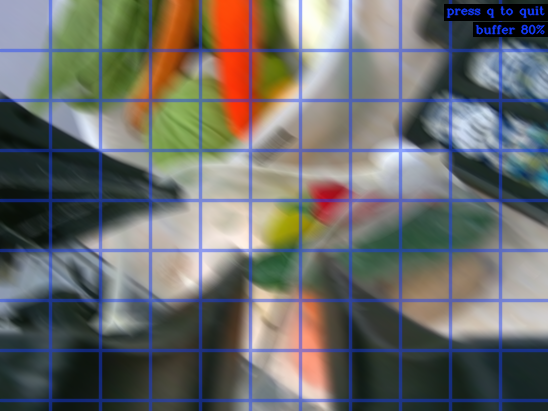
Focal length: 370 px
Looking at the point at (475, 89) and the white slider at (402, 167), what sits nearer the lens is the white slider at (402, 167).
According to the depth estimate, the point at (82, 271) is 0.608 m from the camera.
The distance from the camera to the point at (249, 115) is 0.277 m.
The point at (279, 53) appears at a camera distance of 0.428 m.
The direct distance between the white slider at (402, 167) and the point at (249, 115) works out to 0.131 m.
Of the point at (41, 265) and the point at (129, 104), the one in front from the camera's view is the point at (129, 104).
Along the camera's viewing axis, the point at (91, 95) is 0.386 m out.
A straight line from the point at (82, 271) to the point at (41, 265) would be 0.127 m long.
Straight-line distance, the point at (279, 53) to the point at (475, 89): 0.229 m.
